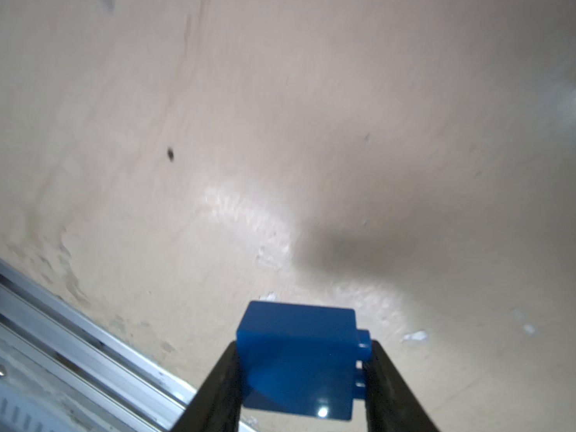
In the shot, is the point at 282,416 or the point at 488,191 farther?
the point at 282,416

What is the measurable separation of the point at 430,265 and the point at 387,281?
0.022 m

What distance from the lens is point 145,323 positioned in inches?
6.90

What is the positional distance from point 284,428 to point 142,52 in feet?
0.715

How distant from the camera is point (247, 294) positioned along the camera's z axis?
154 mm

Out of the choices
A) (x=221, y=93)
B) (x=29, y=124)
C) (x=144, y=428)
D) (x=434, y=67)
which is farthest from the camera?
(x=144, y=428)

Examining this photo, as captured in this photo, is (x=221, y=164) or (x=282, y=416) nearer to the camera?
(x=221, y=164)

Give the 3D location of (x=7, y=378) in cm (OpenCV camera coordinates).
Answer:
(-21.0, 11.4, 21.3)

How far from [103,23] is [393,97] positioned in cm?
15.0

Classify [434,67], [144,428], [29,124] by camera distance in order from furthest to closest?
1. [144,428]
2. [29,124]
3. [434,67]

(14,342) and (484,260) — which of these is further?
(14,342)

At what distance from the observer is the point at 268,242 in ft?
0.472

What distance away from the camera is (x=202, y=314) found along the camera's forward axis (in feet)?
0.538

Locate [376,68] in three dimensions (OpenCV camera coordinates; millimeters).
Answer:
(40, -62, 114)

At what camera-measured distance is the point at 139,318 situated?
0.175 metres

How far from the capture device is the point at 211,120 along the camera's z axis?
13.7 centimetres

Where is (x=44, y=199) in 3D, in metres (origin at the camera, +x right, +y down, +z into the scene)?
(-0.150, -0.010, 0.172)

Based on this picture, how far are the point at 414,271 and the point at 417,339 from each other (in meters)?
0.036

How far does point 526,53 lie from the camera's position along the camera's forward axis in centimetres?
10.0

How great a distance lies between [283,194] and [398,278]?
0.071 metres

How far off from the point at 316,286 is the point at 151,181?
10.7 centimetres

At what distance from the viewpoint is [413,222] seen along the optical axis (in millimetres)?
124

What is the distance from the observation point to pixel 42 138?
6.39 inches
